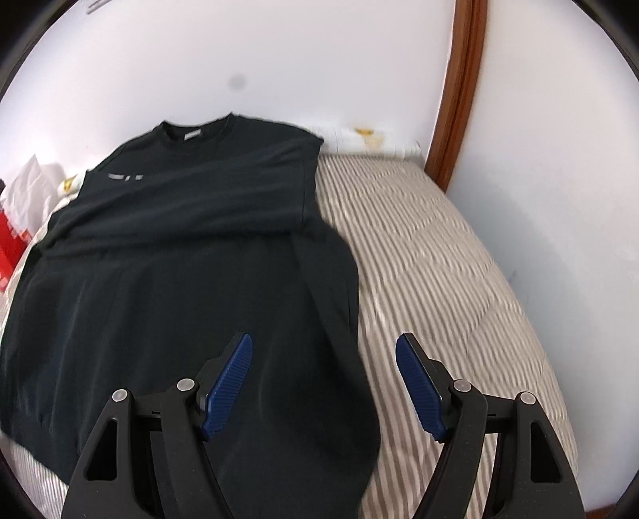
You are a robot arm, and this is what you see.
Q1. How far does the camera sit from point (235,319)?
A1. 187 mm

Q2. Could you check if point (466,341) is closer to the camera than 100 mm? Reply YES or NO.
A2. NO

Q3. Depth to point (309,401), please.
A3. 152 mm

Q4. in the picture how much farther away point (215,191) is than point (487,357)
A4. 115 mm

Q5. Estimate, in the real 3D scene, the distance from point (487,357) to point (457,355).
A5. 36 mm

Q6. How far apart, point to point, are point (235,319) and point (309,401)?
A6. 87 mm

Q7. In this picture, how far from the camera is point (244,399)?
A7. 146 mm

